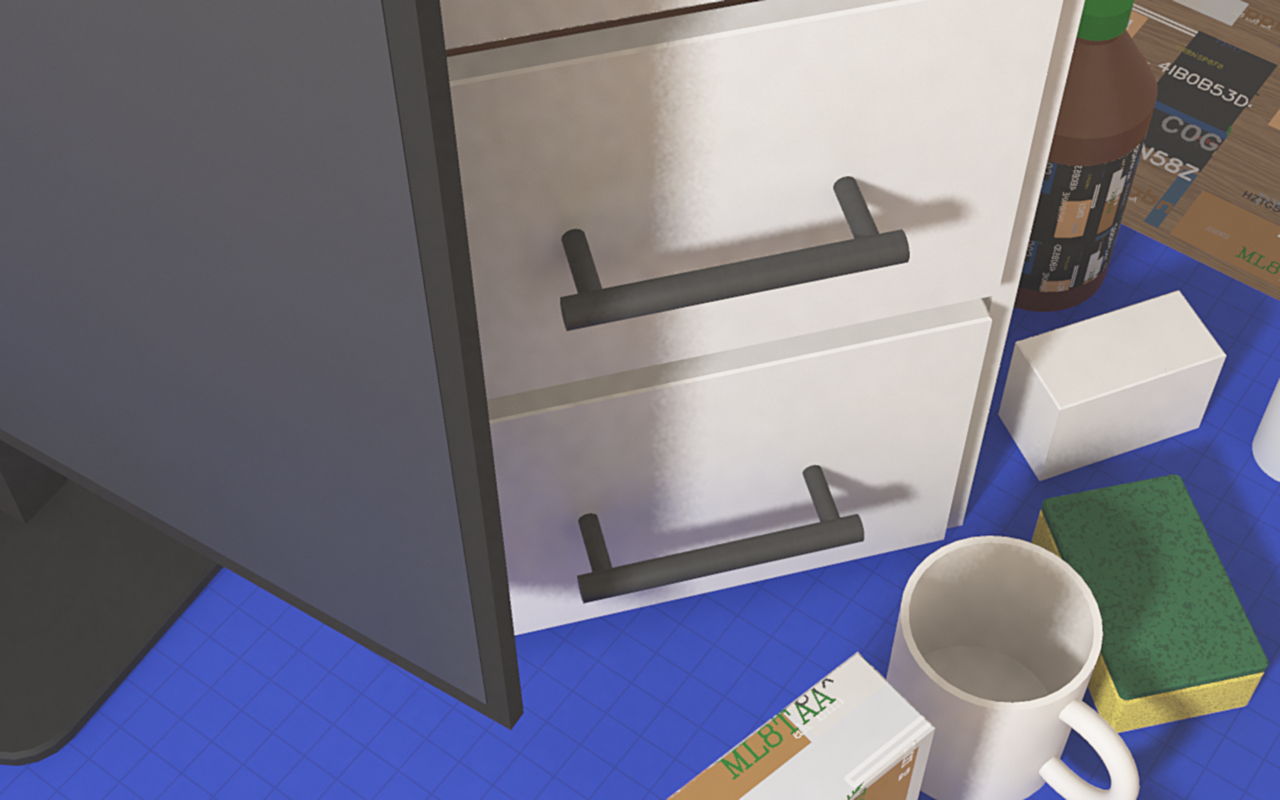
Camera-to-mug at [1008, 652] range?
The mug at [1008, 652] has a depth from the camera of 79.2 centimetres.
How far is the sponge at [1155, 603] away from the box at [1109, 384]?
Measured in 3D, the distance from the sponge at [1155, 603] to the box at [1109, 384] is 9.9 centimetres.
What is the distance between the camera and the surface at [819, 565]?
Judging by eye, the surface at [819, 565] is 81.1 centimetres from the camera.
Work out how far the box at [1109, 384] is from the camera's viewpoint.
In this image, the depth of the box at [1109, 384] is roughly 81.5 centimetres.
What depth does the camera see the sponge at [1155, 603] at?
The sponge at [1155, 603] has a depth from the camera of 77.3 centimetres.
